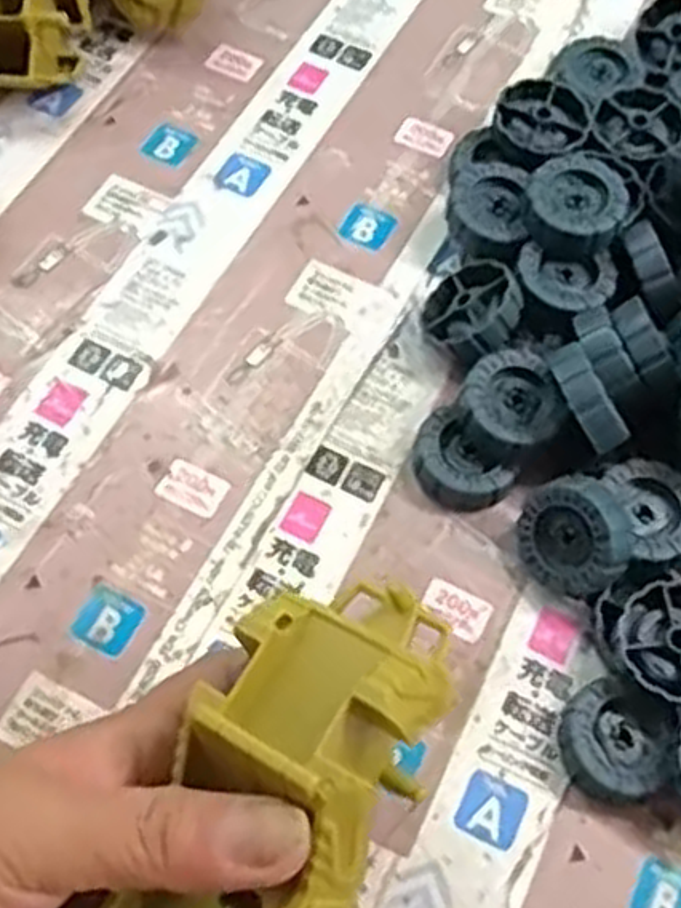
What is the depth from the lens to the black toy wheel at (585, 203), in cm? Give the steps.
Opposite edges: (526, 204), (632, 205)
Physical size parallel to the image plane ≈ 4.1 cm
Size in pixels = sqrt((632 - 526)^2 + (205 - 204)^2) = 106 px
Focal length ≈ 1080 px
Distance = focal length * physical size / size in pixels = 1080 * 4.1 / 106 = 41.8 cm
